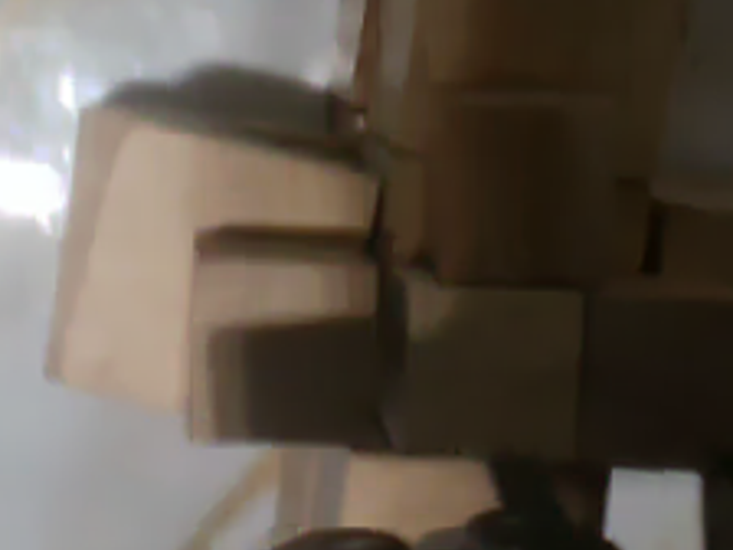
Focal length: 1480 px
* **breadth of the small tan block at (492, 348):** 0.029m
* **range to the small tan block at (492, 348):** 0.245m
